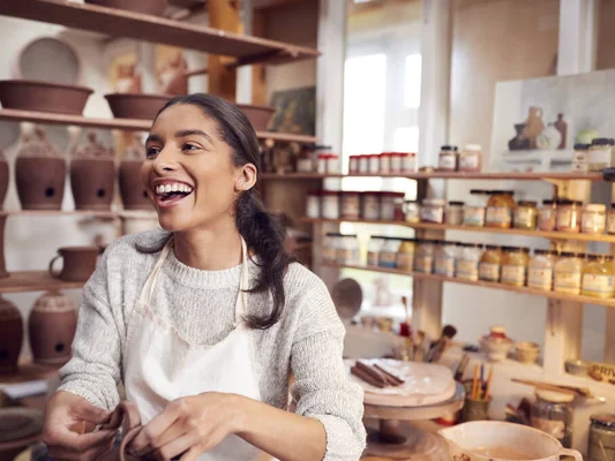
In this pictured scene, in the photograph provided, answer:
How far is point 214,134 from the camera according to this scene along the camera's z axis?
4.18ft

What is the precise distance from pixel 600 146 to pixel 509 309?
81cm

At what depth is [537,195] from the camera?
247 cm

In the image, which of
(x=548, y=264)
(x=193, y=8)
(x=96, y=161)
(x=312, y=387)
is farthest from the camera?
(x=193, y=8)

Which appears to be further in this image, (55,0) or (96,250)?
(96,250)

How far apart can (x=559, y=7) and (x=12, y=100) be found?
202 cm

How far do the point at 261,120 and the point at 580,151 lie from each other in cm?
130

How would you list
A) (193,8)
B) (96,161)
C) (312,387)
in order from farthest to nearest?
(193,8)
(96,161)
(312,387)

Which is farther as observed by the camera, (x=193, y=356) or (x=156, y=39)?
(x=156, y=39)

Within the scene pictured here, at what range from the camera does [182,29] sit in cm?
248

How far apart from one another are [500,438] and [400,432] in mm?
392

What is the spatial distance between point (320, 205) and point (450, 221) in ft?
2.25

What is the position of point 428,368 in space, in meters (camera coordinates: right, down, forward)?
(0.40, 0.45, 2.08)

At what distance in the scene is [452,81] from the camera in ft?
8.94

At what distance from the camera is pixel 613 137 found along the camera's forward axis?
215 cm

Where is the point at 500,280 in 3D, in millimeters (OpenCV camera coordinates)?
(697, 181, 2296)

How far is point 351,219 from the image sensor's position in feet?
9.15

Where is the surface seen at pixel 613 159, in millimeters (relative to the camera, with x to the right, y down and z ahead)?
(992, -230, 2063)

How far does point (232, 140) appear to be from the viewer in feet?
4.29

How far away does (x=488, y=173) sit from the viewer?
2291 millimetres

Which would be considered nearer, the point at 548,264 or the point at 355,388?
the point at 355,388

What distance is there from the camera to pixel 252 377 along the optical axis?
1.31m

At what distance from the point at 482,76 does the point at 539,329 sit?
1.04m
